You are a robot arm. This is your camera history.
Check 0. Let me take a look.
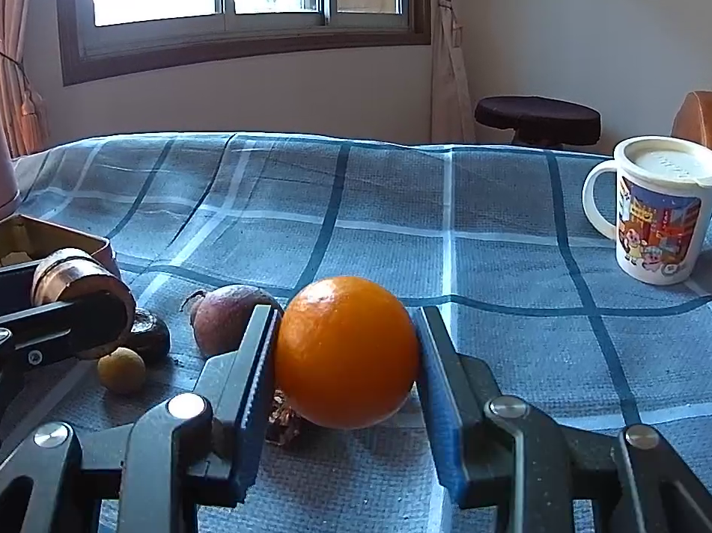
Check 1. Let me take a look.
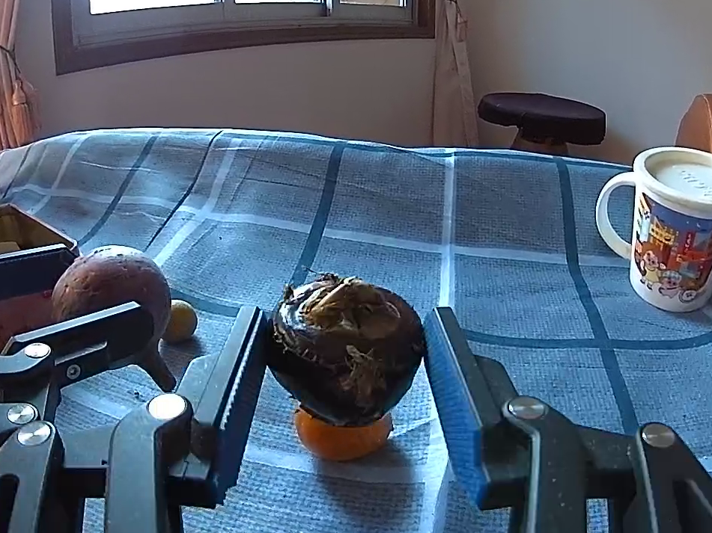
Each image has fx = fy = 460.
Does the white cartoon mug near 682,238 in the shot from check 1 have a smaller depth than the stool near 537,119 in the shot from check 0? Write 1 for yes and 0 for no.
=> 1
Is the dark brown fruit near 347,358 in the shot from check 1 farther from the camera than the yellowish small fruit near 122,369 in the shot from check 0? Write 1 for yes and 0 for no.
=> 0
